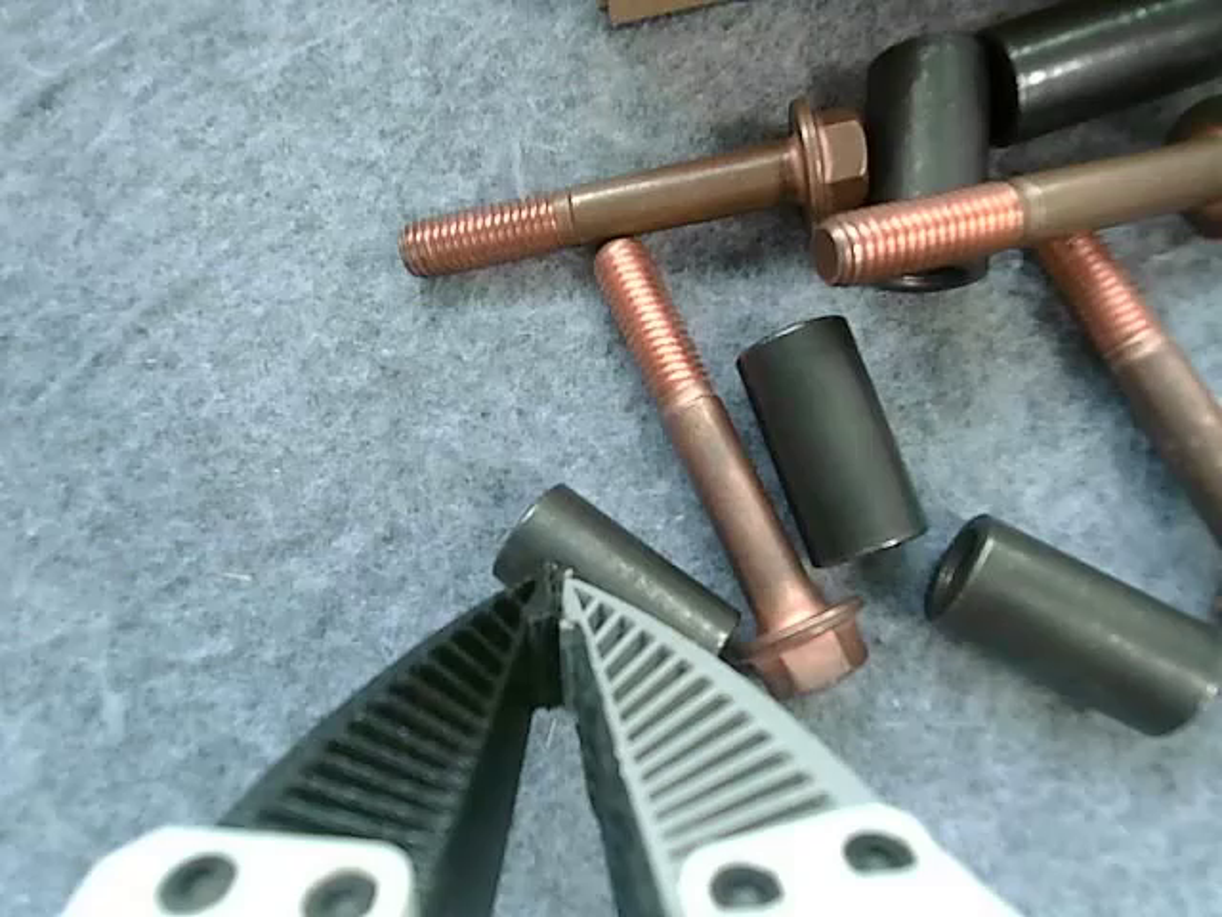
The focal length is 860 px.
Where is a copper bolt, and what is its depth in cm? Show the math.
Position in the image: (808, 644)
Endpoints: (617, 322), (835, 681)
Apparent span = sqrt((835 - 617)^2 + (681 - 322)^2) = 420 px
Actual span: about 6.3 cm
Distance = focal length * actual span / apparent span = 860 * 6.3 / 420 = 12.9 cm
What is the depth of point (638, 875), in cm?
7.8
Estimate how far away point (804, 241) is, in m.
0.141
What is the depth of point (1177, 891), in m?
0.123
